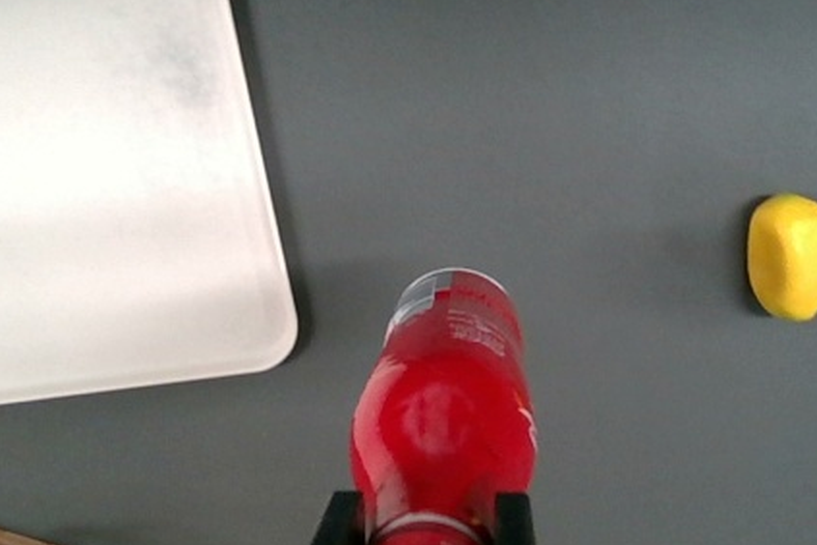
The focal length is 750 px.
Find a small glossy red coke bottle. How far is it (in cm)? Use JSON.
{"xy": [439, 462], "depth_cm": 16.3}
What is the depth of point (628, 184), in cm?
47.4
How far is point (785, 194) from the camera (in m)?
0.477
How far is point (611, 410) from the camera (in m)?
0.524
